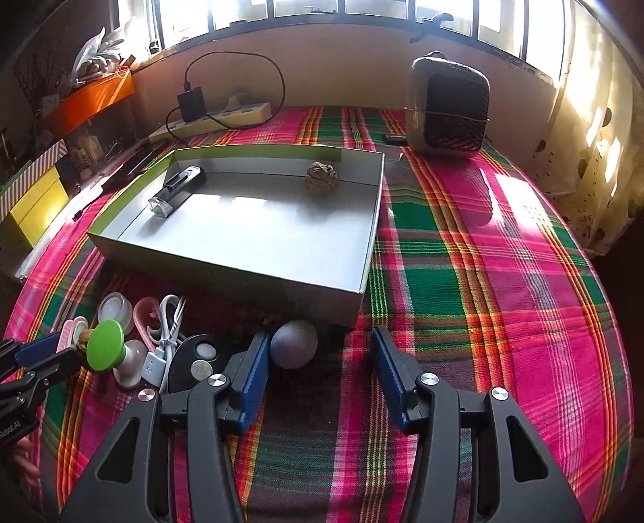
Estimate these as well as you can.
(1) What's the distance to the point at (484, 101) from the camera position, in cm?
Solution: 20.2 centimeters
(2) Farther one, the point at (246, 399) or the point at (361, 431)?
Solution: the point at (361, 431)
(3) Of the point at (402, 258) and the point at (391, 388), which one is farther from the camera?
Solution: the point at (402, 258)
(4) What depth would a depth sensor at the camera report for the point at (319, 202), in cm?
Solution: 20.4 centimeters
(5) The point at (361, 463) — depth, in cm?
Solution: 8.8 centimeters
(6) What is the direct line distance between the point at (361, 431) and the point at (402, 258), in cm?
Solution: 11.4 centimeters
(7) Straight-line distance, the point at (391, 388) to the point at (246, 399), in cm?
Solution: 5.2 centimeters
